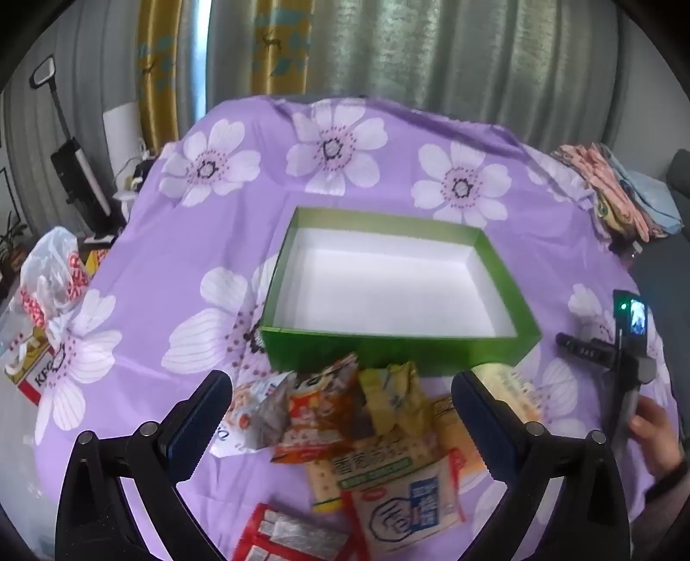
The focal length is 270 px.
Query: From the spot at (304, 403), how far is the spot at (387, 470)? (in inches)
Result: That's roughly 3.4 in.
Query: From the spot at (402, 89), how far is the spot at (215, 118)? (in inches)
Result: That's roughly 25.8 in.
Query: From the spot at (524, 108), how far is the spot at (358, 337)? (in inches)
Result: That's roughly 46.6 in.
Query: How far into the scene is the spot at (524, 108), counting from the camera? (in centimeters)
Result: Looks like 68.6 cm.
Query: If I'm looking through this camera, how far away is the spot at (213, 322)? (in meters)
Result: Approximately 0.268 m.
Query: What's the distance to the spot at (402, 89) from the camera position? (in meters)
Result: The spot at (402, 89) sits about 0.727 m away.
